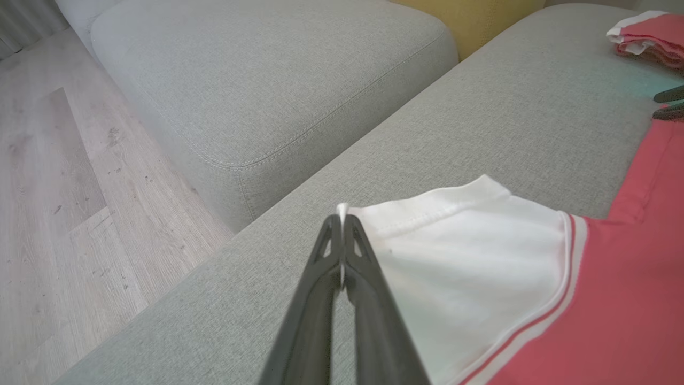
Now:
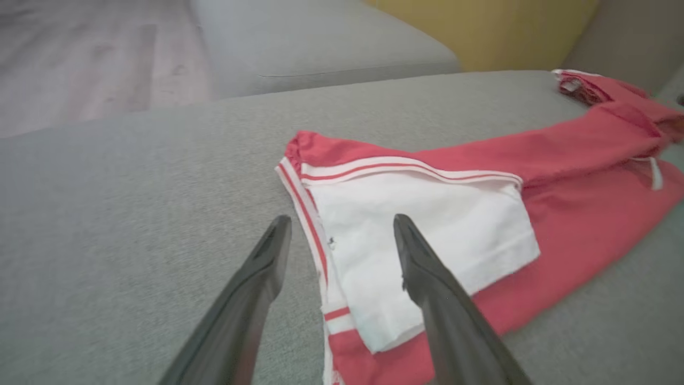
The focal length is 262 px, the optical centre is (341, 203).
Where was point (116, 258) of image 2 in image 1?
out of view
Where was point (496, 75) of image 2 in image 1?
[531, 53]
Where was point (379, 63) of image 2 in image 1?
[369, 79]
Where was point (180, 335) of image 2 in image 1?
out of view
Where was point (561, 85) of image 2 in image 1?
[621, 48]
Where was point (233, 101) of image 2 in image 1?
[249, 280]
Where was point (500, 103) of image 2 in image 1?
[588, 121]
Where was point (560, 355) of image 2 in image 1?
out of view
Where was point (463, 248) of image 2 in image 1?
out of view
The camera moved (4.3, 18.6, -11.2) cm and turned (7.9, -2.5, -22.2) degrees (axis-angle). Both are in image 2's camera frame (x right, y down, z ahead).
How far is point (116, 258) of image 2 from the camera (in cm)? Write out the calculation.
Same point in image 1: out of view, so can't triangulate
Depth by eye ≈ 16.0 cm
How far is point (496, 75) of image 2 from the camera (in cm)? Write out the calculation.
Same point in image 1: (531, 53)
Lens distortion: too large to triangulate
Depth by eye ≈ 45.4 cm
